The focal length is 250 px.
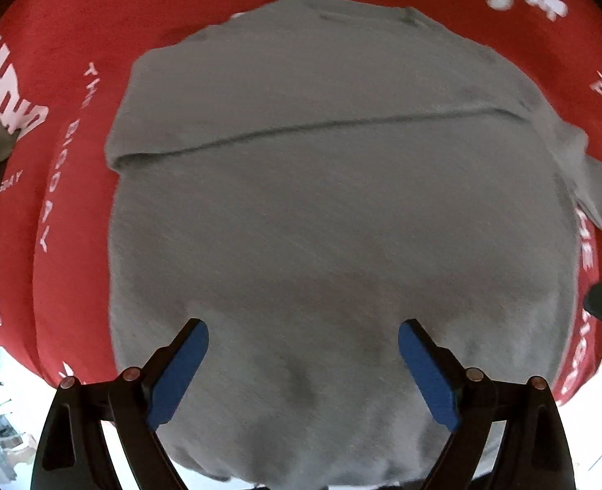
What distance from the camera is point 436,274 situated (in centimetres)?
13.7

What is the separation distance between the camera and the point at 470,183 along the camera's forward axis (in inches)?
5.70

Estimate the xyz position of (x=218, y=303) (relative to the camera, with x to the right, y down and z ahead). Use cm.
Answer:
(-4.9, 3.5, 14.4)

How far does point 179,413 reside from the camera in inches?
5.51

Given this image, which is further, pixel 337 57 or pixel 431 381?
pixel 337 57

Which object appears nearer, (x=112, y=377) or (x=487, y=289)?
(x=487, y=289)

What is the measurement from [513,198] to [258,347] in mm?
209

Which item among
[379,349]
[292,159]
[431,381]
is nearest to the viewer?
[431,381]

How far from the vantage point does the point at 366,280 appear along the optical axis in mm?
139

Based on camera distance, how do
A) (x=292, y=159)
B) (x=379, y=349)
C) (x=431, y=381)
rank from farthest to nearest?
(x=292, y=159) → (x=379, y=349) → (x=431, y=381)

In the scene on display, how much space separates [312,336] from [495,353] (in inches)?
5.16

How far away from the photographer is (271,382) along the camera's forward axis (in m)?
0.13

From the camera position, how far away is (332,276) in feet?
0.46

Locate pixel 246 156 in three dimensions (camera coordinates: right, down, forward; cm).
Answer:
(-3.6, -5.8, 15.8)

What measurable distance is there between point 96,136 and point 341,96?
266 millimetres

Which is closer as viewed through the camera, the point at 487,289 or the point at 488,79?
the point at 487,289

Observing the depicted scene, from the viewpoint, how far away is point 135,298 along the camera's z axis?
14.9 centimetres

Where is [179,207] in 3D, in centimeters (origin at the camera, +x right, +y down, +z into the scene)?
(-8.2, -2.6, 15.7)

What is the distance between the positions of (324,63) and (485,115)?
0.467 ft

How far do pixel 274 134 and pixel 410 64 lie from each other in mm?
138

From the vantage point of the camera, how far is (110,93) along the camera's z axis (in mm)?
214

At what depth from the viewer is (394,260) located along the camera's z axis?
0.14 m

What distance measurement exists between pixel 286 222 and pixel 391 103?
0.383 ft
